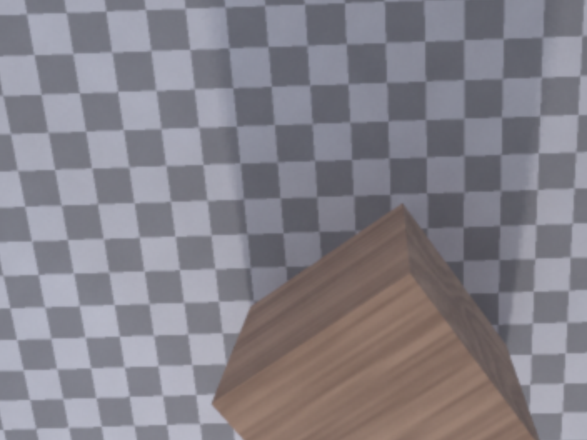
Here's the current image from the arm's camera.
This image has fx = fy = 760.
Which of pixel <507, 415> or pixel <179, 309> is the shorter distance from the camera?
pixel <507, 415>

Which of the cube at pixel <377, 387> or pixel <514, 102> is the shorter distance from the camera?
cube at pixel <377, 387>

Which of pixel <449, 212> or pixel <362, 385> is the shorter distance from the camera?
pixel <362, 385>

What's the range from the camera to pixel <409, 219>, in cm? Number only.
21

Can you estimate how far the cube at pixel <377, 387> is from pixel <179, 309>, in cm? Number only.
8

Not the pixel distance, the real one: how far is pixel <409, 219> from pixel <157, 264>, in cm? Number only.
8

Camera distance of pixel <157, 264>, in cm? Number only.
23

